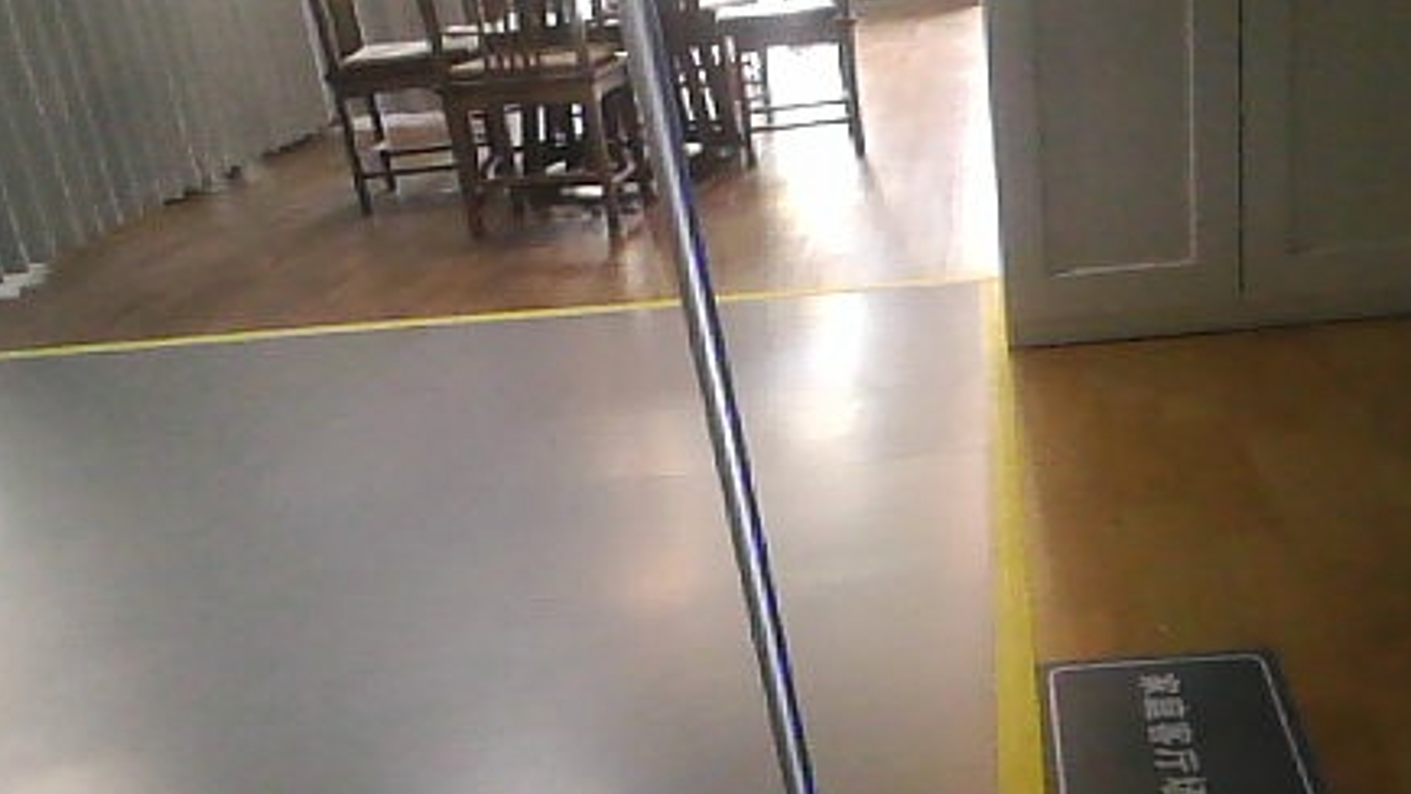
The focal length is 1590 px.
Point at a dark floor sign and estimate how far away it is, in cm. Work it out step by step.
Pixel: (1178, 753)
Edges: (1052, 767), (1305, 750)
Size in the image = sqrt((1305 - 1052)^2 + (767 - 750)^2) = 254 px
Physical size: about 29.0 cm
Depth = focal length * physical size / size in the image = 1590 * 29.0 / 254 = 181.5 cm
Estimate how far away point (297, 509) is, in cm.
287.5
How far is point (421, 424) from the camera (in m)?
3.234
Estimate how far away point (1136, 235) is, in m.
3.173
